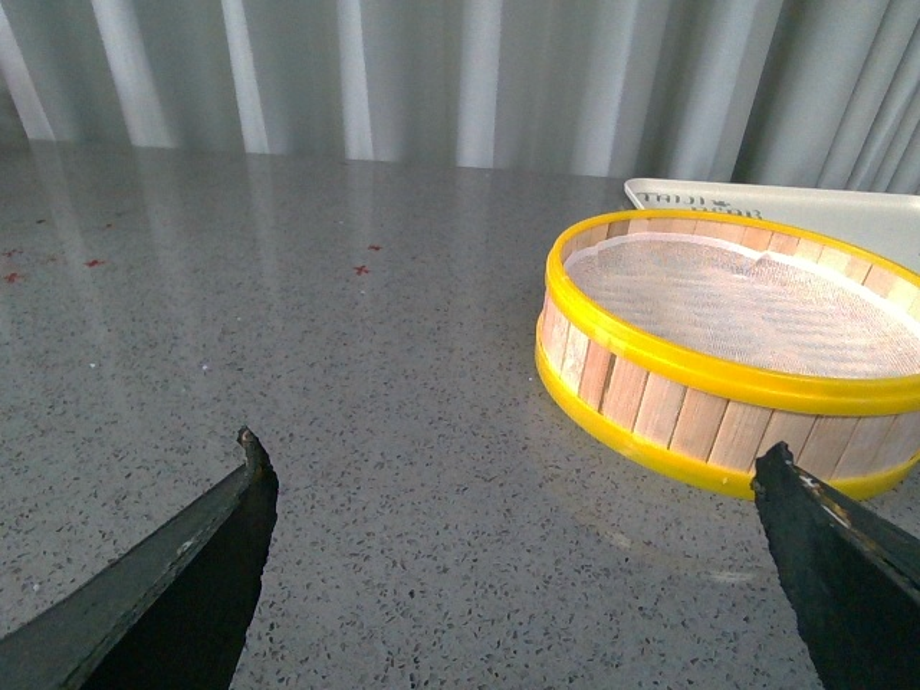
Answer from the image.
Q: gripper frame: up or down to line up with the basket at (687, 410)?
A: Down.
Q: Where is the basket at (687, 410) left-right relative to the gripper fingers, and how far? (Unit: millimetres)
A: Right: 92 millimeters.
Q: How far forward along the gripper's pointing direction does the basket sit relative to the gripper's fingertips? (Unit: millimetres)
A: 129 millimeters.
